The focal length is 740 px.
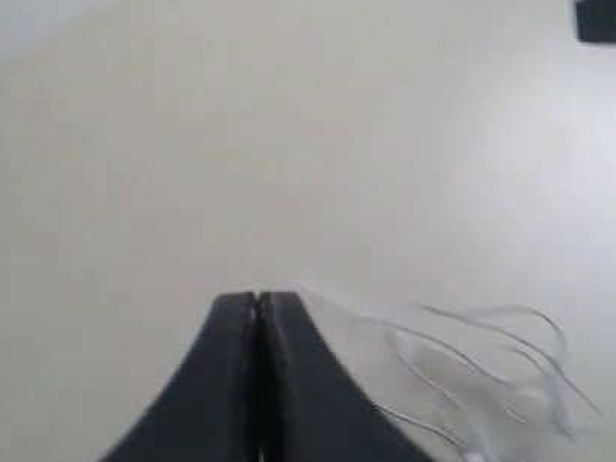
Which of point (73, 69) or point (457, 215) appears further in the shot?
point (73, 69)

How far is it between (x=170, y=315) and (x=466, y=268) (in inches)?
8.65

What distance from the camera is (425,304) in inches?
21.44

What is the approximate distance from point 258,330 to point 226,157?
55.8 centimetres

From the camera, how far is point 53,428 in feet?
1.553

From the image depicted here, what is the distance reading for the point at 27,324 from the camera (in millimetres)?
526

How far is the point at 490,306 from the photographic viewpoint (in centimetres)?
54.6

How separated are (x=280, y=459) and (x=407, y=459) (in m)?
0.016

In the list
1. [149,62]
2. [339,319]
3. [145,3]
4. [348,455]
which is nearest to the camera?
[348,455]

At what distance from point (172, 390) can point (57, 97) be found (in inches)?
26.90

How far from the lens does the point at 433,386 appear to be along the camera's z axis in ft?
1.644

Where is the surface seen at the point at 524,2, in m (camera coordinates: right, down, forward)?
(0.245, -0.260, 0.845)

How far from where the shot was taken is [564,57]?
0.764 meters

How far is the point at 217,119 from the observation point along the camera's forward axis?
2.260 feet

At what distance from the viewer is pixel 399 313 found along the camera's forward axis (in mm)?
539

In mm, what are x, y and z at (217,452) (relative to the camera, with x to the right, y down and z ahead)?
(-9, 22, 76)

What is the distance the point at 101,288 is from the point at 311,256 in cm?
15.9

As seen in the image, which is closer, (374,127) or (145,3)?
(374,127)

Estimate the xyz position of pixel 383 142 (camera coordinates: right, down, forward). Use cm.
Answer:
(6.8, -8.0, 66.9)

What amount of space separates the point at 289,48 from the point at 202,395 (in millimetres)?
721

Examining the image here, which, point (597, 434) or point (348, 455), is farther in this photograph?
point (597, 434)

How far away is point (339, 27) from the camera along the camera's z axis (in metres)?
0.805

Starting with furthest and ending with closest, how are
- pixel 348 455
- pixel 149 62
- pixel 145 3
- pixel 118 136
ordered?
1. pixel 145 3
2. pixel 149 62
3. pixel 118 136
4. pixel 348 455
